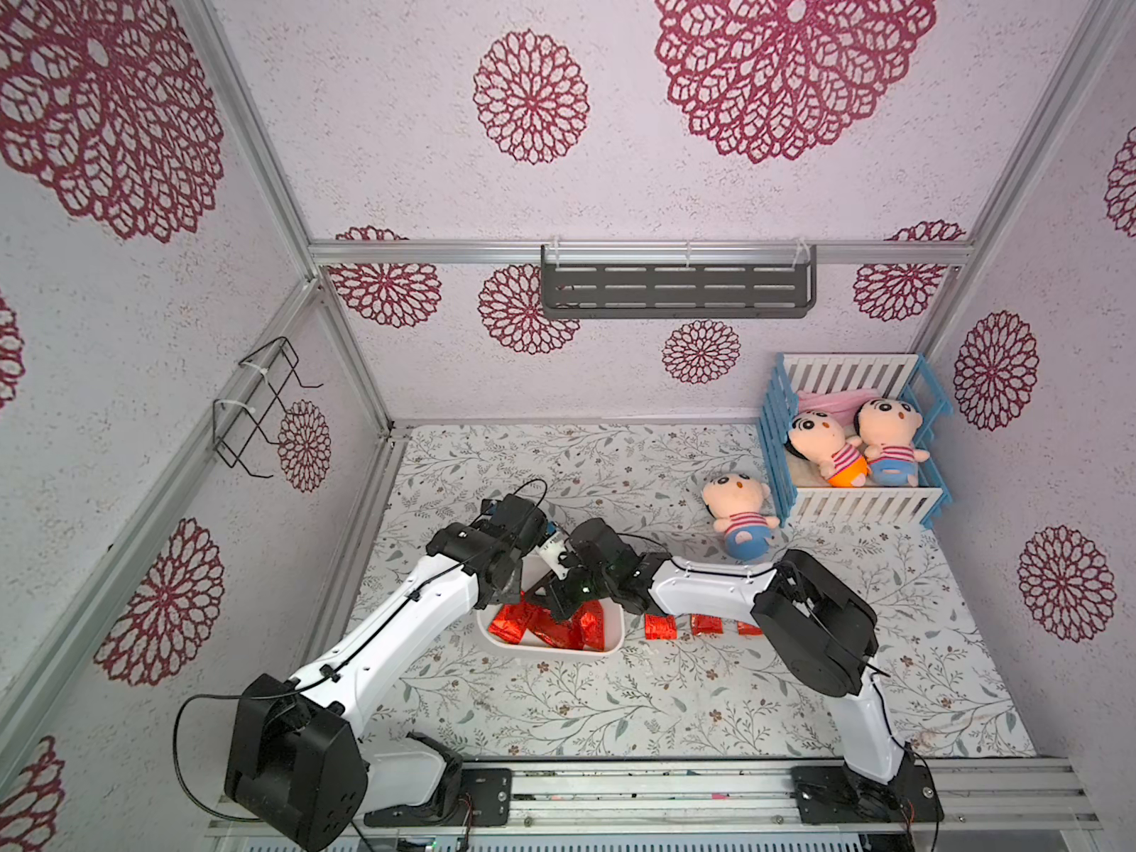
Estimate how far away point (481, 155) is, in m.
0.844
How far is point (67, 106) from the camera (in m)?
0.542
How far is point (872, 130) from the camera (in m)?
0.823
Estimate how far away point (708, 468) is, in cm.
115.7
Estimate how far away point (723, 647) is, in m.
0.904
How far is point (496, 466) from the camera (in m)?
1.159
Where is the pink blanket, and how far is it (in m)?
(845, 405), 1.122 m
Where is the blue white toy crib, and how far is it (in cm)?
(845, 439), 104.6 cm
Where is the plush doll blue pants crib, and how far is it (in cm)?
(890, 427), 101.7 cm
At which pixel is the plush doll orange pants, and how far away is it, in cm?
(818, 436), 103.5 cm
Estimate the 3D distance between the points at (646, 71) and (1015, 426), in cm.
82.2
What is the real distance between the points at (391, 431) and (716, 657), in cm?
89.5
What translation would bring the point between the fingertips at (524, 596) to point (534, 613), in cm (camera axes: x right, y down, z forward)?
1.9, 2.4, -1.4
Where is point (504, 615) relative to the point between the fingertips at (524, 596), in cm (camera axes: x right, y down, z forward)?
-2.7, 2.5, -3.1
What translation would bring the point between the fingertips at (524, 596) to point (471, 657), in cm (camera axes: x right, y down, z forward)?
-9.2, 10.7, 1.3
